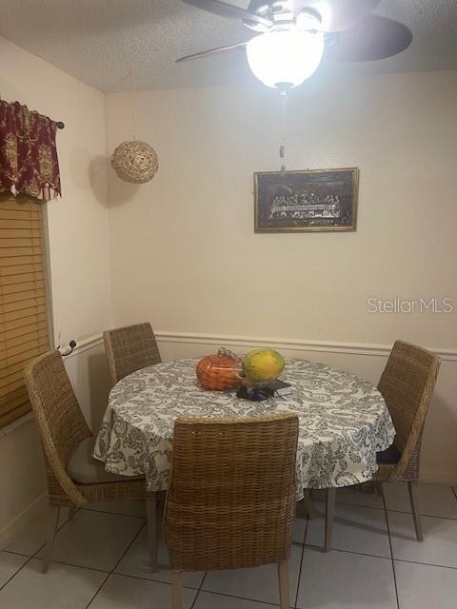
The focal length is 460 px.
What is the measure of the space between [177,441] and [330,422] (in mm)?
657

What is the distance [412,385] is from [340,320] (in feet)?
2.29

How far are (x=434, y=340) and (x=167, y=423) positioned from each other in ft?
5.59

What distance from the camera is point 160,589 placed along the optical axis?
75.0 inches

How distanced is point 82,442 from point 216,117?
1.96 metres

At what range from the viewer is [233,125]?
275 cm

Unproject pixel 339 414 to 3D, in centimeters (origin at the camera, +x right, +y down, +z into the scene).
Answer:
(44, 43, 183)

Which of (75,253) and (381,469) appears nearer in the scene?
(381,469)

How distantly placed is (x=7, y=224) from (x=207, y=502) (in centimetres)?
154

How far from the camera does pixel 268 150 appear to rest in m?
2.72

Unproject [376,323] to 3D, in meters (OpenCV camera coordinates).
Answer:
(0.87, 0.11, 2.71)

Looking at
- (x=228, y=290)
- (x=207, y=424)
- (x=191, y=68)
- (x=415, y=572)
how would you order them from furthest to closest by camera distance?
1. (x=228, y=290)
2. (x=191, y=68)
3. (x=415, y=572)
4. (x=207, y=424)

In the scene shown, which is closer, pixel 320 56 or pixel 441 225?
pixel 320 56

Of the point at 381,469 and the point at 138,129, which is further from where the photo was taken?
the point at 138,129

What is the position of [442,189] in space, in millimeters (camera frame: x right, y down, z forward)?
(1175, -631, 2545)

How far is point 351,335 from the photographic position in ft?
9.04

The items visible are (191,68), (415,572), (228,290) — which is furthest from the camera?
(228,290)

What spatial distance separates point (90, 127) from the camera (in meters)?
2.77

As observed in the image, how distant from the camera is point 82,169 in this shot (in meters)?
2.71

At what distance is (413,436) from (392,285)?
3.17ft

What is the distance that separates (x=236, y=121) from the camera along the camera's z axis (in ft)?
9.00

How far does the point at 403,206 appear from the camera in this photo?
260cm

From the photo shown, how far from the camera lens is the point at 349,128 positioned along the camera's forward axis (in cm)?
261
